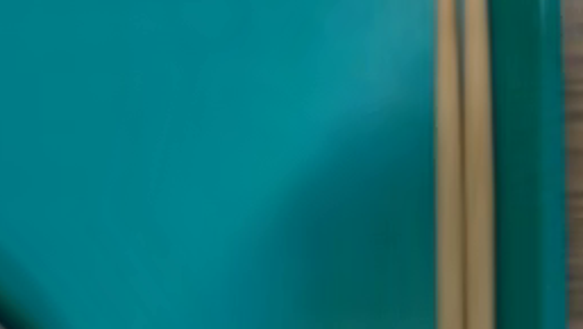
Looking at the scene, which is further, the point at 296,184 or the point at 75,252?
the point at 75,252

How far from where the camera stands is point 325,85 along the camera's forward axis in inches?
8.08

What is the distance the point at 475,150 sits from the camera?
19.3 cm

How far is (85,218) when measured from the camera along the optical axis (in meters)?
0.231

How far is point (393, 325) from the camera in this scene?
0.207 m

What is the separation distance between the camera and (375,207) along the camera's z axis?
0.673ft

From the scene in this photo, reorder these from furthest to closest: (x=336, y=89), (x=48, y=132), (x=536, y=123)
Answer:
(x=48, y=132) > (x=336, y=89) > (x=536, y=123)

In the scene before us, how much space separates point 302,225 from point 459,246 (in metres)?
0.043

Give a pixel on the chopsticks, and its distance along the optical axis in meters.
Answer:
(463,239), 0.198 meters

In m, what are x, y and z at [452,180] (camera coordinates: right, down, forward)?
(0.041, 0.004, 0.196)

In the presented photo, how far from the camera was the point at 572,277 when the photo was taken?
19.7 centimetres

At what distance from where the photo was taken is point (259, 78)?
0.689 feet

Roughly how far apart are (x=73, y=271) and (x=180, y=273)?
0.038 meters

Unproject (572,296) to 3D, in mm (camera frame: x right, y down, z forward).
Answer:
(72, 34, 198)

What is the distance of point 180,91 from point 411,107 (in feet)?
0.220

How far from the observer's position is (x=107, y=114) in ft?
0.737

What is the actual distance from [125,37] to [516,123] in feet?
0.372

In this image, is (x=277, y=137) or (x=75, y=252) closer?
(x=277, y=137)
